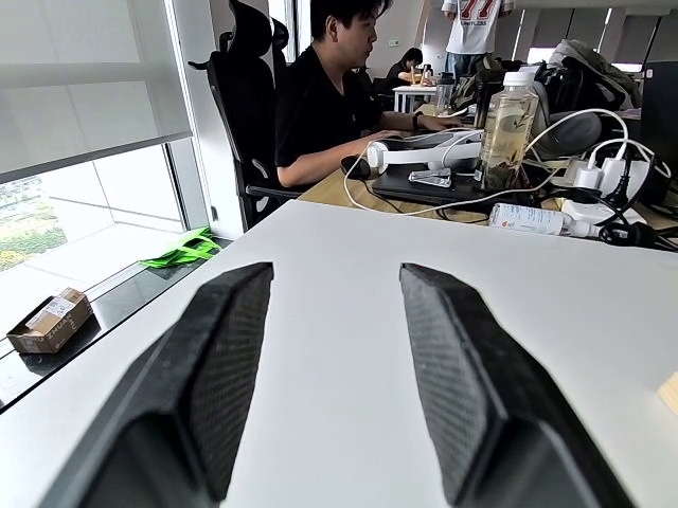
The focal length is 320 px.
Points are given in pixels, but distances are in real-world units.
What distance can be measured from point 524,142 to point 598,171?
12.2cm

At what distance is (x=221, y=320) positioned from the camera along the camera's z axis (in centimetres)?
6.4

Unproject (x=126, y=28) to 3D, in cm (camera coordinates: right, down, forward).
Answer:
(-81.8, -91.2, 123.8)

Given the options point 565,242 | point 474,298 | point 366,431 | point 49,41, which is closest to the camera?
point 474,298

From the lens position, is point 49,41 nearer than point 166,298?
No

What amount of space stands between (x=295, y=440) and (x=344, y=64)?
109.2cm

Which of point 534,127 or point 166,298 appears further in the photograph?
point 534,127

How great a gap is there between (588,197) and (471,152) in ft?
0.642

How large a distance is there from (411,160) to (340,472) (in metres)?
0.581

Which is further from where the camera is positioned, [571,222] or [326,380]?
[571,222]

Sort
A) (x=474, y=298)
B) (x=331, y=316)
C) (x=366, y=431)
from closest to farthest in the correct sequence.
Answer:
1. (x=474, y=298)
2. (x=366, y=431)
3. (x=331, y=316)

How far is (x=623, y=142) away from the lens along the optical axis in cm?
49.6

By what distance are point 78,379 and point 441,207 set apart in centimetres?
51.9

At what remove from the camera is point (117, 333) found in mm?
297

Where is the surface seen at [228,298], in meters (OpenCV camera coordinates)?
(-0.024, 0.008, 0.070)

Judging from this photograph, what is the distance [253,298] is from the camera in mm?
81

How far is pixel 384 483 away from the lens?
0.185 m

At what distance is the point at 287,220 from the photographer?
1.678 feet

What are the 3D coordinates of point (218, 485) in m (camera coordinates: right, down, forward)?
(-0.023, 0.043, 0.062)

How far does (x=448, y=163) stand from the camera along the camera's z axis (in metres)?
0.614

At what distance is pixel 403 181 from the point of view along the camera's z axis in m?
0.625

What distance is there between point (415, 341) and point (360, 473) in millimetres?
147

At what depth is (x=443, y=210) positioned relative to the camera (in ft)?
1.814
